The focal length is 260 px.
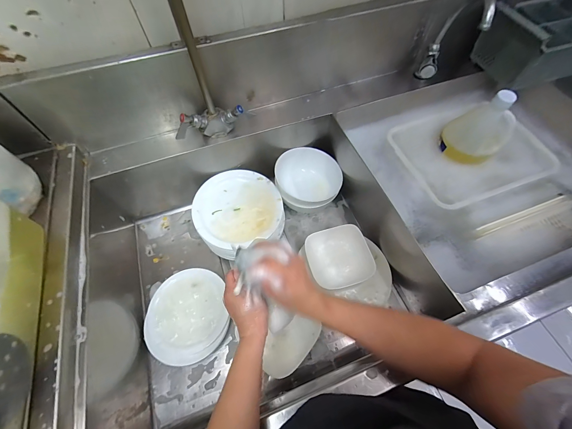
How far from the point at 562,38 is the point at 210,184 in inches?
37.10

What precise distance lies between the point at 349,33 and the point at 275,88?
0.229 meters

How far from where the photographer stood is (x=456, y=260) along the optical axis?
0.576 meters

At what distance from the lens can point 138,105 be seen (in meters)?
0.610

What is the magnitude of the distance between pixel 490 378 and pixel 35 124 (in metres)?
0.854

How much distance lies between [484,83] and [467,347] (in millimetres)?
788

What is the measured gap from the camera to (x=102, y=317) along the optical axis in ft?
1.803

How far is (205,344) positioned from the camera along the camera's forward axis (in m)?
0.588

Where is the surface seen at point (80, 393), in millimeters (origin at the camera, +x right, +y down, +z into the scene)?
(-313, 272, 397)

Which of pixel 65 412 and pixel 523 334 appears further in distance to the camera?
pixel 523 334

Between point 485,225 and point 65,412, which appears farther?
point 485,225

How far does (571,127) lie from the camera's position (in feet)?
2.188

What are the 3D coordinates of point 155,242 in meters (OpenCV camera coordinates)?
(-0.367, 0.080, 0.734)

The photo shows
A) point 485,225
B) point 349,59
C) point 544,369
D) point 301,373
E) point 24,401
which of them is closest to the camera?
point 544,369

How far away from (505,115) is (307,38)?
51.8 cm

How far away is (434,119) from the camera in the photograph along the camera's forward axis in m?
0.751

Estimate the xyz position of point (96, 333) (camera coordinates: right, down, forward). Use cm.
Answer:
(-38.3, 24.0, 52.7)

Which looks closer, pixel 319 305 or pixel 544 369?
pixel 544 369

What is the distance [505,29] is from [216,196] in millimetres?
836

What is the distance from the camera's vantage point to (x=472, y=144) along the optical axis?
695mm

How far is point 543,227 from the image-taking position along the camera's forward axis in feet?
2.012

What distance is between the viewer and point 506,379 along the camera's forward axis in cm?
24.7

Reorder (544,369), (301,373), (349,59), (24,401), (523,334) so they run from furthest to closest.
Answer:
(523,334)
(349,59)
(301,373)
(24,401)
(544,369)
